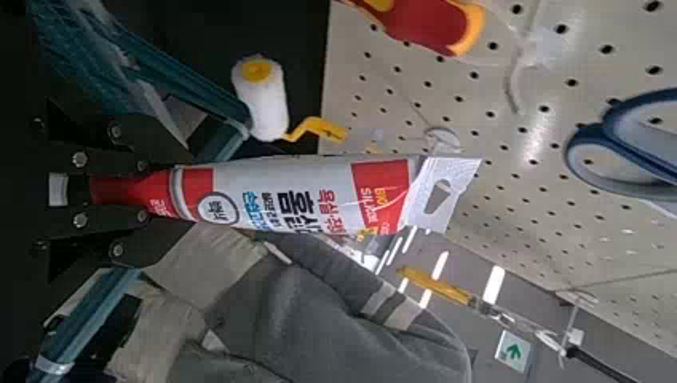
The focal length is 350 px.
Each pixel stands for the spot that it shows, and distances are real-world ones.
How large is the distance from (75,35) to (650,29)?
0.377m

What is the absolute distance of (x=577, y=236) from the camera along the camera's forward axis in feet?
1.208

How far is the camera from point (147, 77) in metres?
0.261

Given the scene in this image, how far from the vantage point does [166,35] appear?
0.444 metres

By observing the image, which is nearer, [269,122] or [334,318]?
[269,122]

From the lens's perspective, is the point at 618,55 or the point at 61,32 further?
the point at 61,32

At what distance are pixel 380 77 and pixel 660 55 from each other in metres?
0.189

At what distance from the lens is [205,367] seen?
0.680 m

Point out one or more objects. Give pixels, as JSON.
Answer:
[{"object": "tube", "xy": [296, 195]}]

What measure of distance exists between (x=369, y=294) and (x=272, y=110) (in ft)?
2.147

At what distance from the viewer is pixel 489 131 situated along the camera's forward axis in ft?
0.997

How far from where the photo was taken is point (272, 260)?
2.738 feet

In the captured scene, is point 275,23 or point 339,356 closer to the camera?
point 275,23

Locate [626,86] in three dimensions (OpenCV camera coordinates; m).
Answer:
(0.180, -0.069, 0.216)

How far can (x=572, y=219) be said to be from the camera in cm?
34.7

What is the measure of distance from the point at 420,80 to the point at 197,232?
2.152 ft

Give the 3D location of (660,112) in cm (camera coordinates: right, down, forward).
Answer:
(20.4, -5.3, 22.0)

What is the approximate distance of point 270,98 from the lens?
1.004 ft
